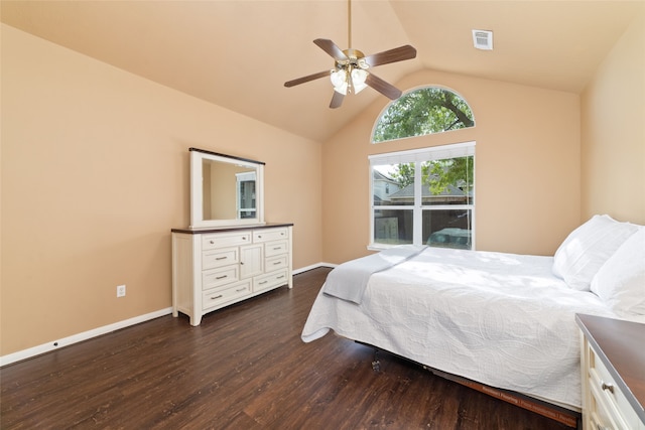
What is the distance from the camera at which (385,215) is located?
15.1ft

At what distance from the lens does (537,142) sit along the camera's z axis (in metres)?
3.22

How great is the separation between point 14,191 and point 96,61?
4.30 feet

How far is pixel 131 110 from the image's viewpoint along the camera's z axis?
2.59 m

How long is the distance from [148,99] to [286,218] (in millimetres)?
2433

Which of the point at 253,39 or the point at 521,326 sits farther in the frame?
the point at 253,39

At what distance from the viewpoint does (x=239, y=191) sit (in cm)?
357

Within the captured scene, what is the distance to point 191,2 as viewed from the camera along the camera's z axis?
2172 millimetres

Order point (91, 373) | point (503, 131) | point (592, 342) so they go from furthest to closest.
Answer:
1. point (503, 131)
2. point (91, 373)
3. point (592, 342)

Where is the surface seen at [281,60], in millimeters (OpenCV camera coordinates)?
(-479, -1809, 3020)

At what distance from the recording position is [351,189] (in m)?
4.80

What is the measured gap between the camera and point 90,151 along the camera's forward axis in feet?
7.65

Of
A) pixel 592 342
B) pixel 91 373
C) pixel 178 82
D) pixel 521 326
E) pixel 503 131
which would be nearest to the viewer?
pixel 592 342

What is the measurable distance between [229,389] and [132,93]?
9.37 ft

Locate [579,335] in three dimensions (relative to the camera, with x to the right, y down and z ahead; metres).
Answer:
(1.20, 0.56, 1.20)

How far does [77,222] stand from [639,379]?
3419mm

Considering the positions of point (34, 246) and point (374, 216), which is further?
point (374, 216)

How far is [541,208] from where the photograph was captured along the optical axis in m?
3.22

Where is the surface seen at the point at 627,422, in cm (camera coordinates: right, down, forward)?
(90, 61, 76)

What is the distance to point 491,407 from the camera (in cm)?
153

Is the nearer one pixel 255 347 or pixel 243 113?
pixel 255 347

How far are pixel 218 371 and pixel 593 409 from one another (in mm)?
2084

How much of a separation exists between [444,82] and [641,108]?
248 cm
